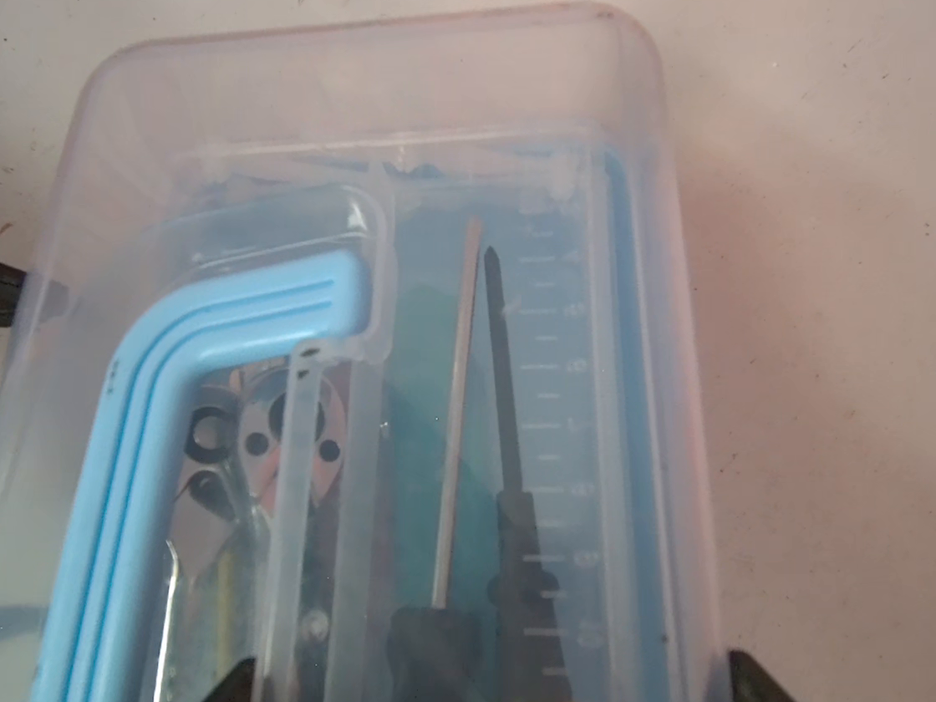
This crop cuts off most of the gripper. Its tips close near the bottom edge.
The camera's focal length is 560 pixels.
(1) Is the tool tip left of the blue handle at (129, 475)? Answer in JSON.
Solution: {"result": false}
(2) How much approach distance remains between the fingertips and the blue handle at (129, 475) (metres)? Answer in JSON.
Solution: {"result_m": 0.026}
(3) Teleop check: in the wrist view, should I jog up or down to line up with the blue handle at (129, 475), and how far (metres)? Answer in JSON. Count up as positive.
Solution: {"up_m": 0.022}
